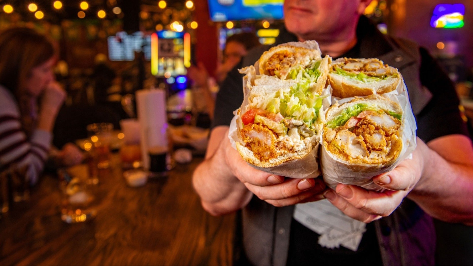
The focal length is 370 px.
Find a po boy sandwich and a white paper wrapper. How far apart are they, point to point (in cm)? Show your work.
Po boy sandwich: at (282, 105), depth ≈ 39.8 cm
White paper wrapper: at (369, 171), depth ≈ 36.6 cm
Difference in the image plane ≈ 10.6 cm
Depth difference = 39.8 − 36.6 = 3.2 cm
Straight-line distance = √(difference in the image plane² + depth difference²) = √(10.6² + 3.2²) = 11.1 cm
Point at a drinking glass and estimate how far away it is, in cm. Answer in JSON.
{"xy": [99, 147], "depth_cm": 94.1}
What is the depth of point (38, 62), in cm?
105.1
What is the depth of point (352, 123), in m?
0.377
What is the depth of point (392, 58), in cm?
54.2
